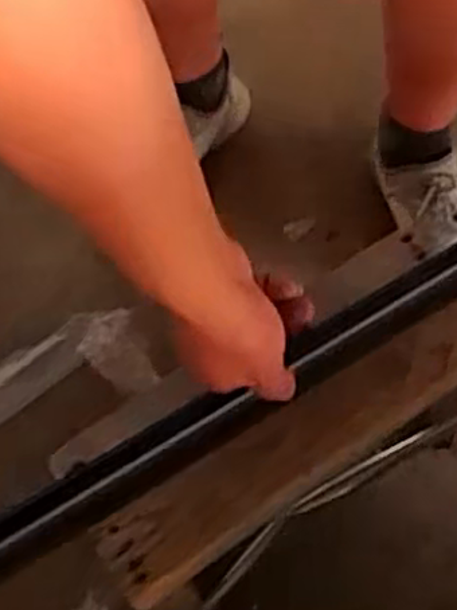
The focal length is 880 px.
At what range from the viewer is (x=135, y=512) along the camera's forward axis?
668 millimetres

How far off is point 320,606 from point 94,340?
1.219ft

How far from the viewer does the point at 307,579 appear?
89.0 centimetres

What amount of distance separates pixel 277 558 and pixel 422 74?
49.8cm

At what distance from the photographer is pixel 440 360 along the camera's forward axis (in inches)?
27.74

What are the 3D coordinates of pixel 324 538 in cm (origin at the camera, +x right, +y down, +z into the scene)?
(10.0, 23.9, 90.9)

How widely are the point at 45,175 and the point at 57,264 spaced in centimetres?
70.5

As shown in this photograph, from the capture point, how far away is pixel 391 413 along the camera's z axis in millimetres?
700

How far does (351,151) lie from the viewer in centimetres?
109.1

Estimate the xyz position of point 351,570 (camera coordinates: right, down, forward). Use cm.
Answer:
(12.5, 26.8, 89.3)

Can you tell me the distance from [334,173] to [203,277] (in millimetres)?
612

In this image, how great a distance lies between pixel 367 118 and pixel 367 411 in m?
0.521

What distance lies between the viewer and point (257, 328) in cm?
55.5

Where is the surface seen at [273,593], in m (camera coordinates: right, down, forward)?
(0.046, 0.286, 0.888)

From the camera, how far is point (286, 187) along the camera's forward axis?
3.522 feet

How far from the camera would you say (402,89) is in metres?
0.803

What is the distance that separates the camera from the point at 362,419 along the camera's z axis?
69.3 cm
